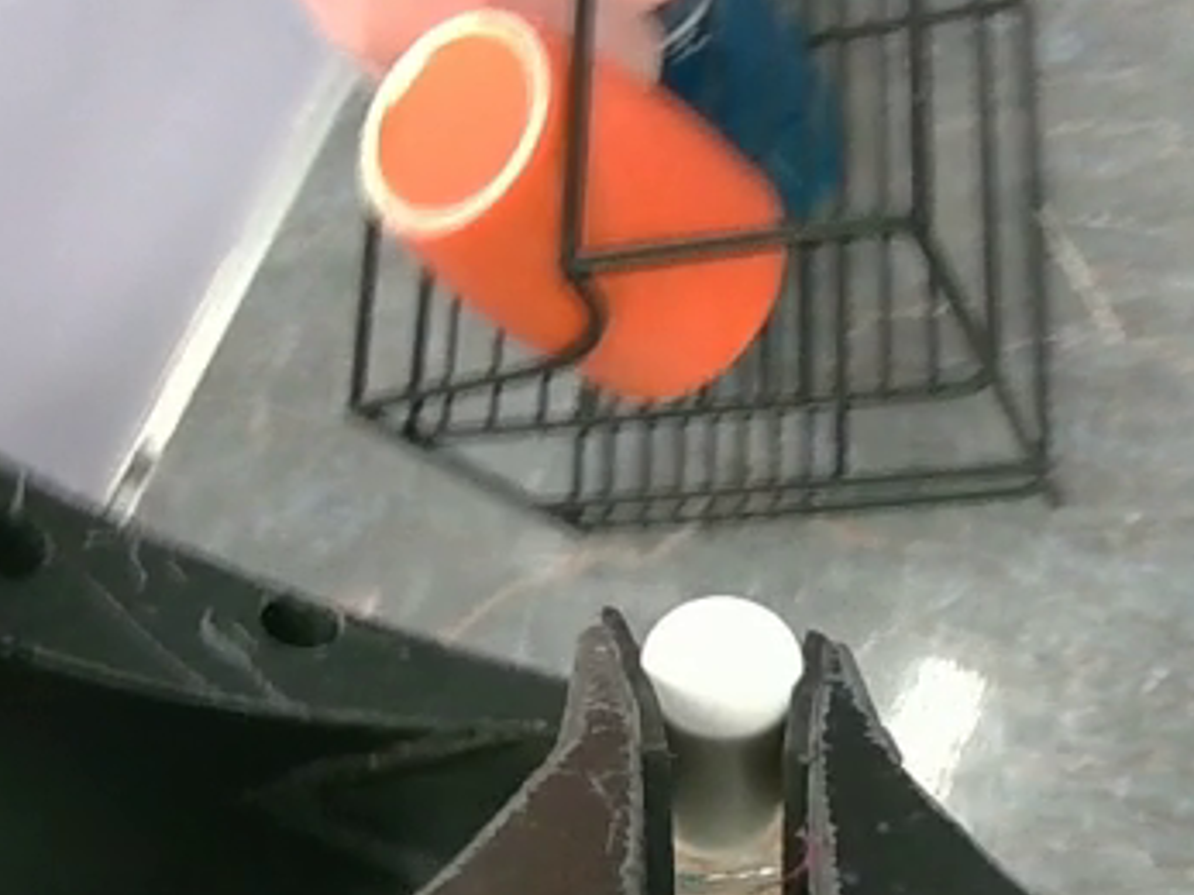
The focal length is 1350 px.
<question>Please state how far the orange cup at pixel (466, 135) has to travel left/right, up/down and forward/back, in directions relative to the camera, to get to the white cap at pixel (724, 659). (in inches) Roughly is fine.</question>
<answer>right by 3, then down by 4, then back by 8</answer>
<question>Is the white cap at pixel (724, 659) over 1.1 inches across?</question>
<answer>no</answer>
